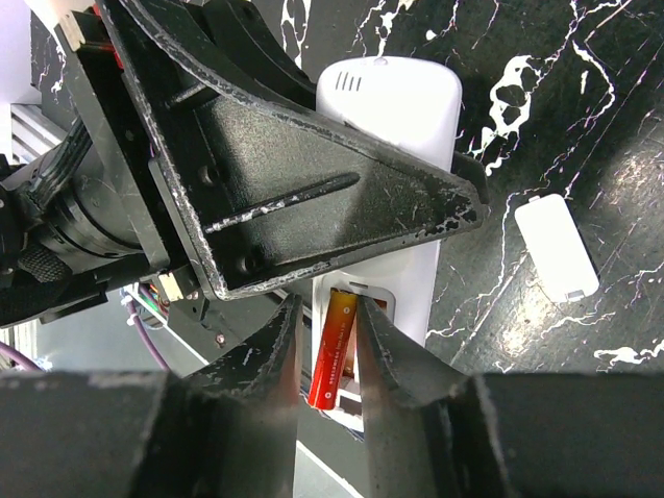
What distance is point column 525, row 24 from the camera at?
I'd estimate 22.0 cm.
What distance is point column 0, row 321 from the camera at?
I'd estimate 18.8 cm.
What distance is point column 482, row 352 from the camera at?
I'd estimate 27.7 cm.
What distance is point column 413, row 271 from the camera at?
I'd estimate 13.1 cm.
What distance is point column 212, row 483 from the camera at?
I'd estimate 5.2 cm.
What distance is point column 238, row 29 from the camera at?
I'd estimate 14.9 cm.
